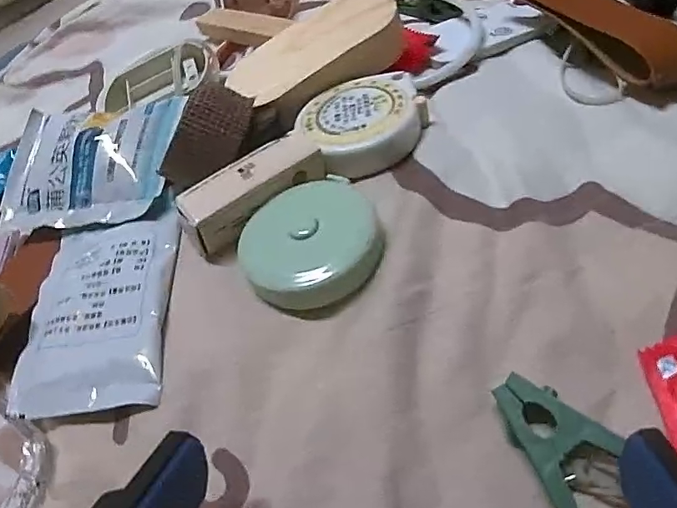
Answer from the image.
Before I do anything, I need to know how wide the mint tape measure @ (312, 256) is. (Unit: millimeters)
48mm.
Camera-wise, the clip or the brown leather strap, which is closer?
The clip.
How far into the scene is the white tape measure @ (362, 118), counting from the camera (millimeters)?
189mm.
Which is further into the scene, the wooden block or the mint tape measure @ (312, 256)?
The wooden block.
